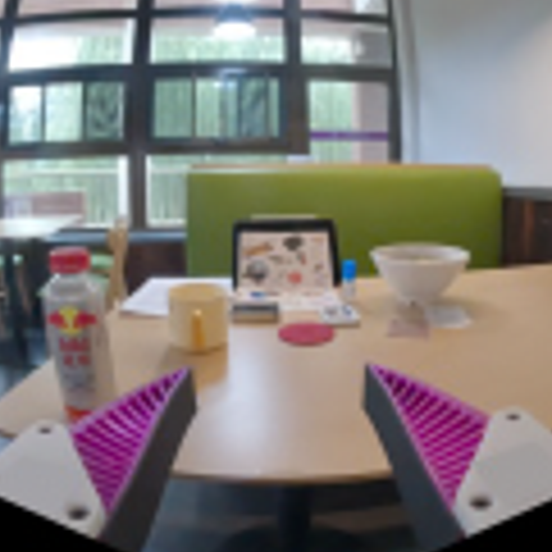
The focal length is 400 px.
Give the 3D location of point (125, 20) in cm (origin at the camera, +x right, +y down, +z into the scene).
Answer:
(-135.5, -218.8, 278.9)

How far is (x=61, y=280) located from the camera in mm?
343

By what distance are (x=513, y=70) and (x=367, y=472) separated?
2.067 metres

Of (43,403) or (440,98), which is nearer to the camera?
(43,403)

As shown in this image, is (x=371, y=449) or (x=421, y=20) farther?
(x=421, y=20)

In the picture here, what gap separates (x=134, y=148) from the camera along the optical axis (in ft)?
10.286

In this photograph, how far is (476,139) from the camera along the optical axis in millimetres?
2092

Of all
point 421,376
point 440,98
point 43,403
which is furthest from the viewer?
point 440,98

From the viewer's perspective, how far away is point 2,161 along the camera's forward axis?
2792 millimetres

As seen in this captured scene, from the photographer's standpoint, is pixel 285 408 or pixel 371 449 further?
pixel 285 408

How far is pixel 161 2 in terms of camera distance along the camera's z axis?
2.823 meters

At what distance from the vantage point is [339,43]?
3.117 meters

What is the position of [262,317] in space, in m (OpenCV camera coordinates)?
(-0.024, 0.074, 0.713)

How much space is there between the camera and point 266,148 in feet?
10.782

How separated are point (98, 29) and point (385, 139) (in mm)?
2809

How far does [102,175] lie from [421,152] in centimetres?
271.7

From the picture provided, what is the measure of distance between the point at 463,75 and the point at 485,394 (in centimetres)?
241.5

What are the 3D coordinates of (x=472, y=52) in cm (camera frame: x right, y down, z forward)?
(121.3, -132.1, 193.4)

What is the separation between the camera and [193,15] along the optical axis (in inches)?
113.74

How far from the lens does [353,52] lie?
3152mm

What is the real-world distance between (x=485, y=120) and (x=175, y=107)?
2.470m

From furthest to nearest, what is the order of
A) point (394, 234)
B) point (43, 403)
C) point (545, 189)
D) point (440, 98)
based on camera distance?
point (440, 98), point (394, 234), point (545, 189), point (43, 403)

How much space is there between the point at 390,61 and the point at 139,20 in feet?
7.665
